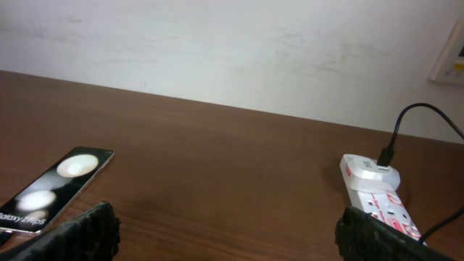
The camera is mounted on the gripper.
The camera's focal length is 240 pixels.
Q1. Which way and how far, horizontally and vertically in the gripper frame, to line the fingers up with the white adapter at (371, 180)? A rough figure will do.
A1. 20 cm to the right and 13 cm down

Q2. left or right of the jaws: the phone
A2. left

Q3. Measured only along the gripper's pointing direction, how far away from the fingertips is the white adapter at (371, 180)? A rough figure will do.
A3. 20 cm

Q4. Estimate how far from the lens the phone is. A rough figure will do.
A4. 29 cm

